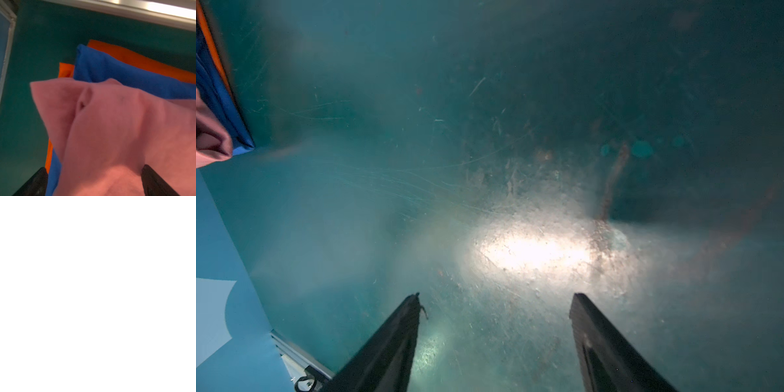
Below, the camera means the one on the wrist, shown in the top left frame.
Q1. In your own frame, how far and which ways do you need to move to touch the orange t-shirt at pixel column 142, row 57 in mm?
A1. 75 millimetres right, 70 millimetres up and 113 millimetres forward

